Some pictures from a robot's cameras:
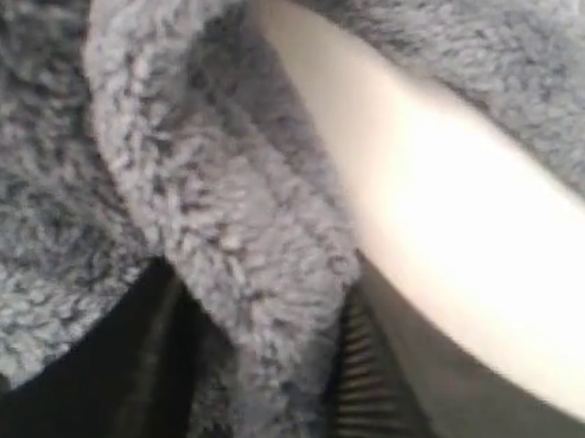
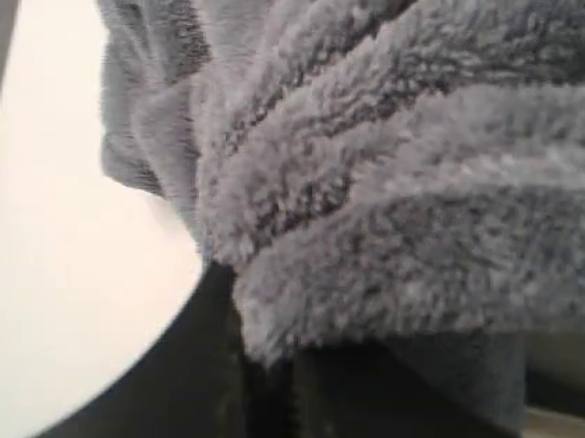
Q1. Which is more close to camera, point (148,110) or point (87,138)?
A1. point (148,110)

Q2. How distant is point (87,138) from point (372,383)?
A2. about 34.4 centimetres

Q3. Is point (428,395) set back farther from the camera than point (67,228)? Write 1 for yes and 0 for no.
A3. 0

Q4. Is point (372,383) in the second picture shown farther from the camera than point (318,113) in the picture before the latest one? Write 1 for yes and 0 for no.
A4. 0

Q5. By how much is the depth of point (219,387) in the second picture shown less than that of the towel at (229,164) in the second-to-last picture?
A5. 3.1 centimetres

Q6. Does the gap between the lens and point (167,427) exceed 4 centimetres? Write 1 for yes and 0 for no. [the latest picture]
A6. 1

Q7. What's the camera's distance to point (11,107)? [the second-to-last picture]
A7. about 10.2 centimetres

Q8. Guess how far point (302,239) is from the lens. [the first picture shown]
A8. about 10.8 centimetres

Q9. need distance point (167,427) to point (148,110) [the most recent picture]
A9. about 20.2 centimetres

